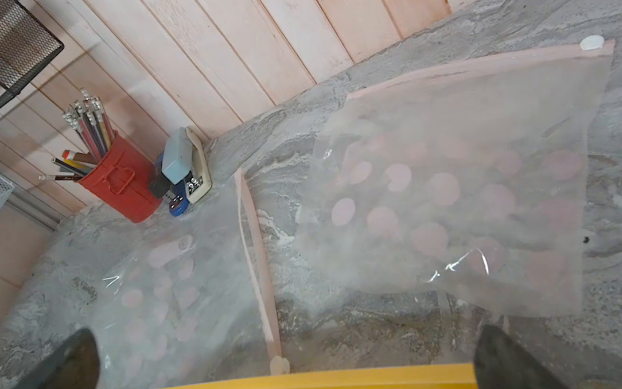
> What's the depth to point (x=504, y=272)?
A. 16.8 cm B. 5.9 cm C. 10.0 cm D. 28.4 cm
D
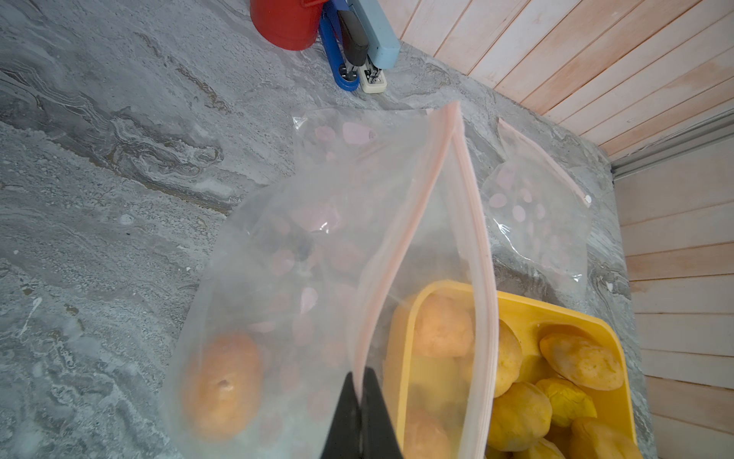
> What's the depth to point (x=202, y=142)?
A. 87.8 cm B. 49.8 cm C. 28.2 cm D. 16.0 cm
C
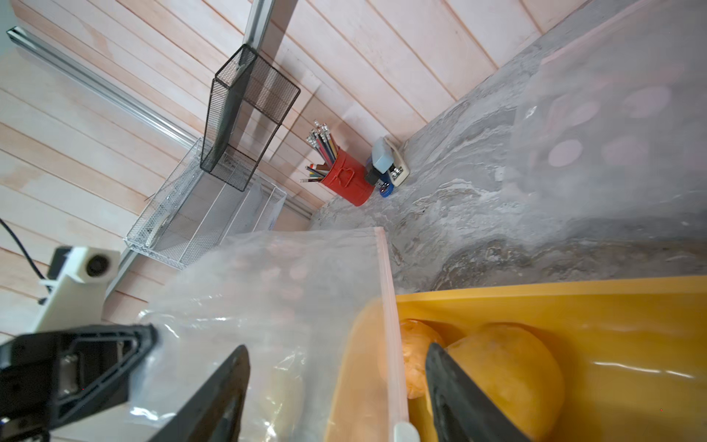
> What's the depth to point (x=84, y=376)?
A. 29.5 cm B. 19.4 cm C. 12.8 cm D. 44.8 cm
B
